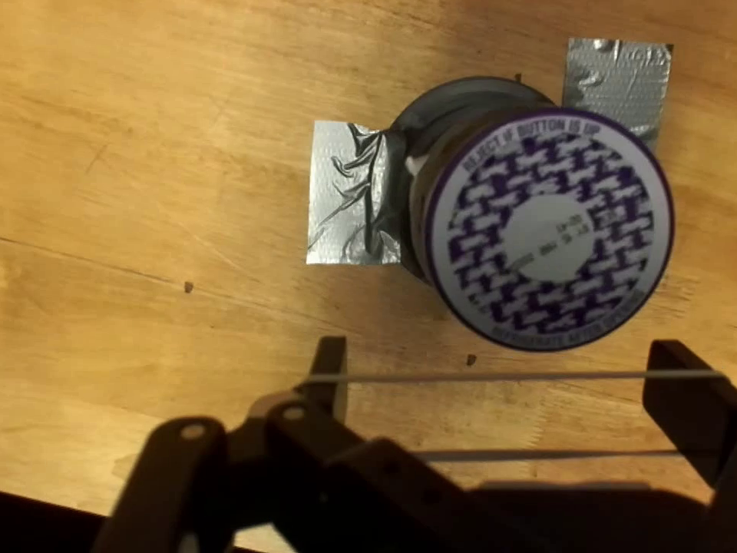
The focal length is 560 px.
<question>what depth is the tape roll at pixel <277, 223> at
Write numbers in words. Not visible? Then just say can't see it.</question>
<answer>can't see it</answer>
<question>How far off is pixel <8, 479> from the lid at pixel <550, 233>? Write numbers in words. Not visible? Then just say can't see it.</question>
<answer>thirty-three centimetres</answer>
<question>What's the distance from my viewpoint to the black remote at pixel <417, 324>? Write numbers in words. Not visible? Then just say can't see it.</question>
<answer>can't see it</answer>
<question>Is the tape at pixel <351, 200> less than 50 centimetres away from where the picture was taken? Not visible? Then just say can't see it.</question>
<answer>yep</answer>
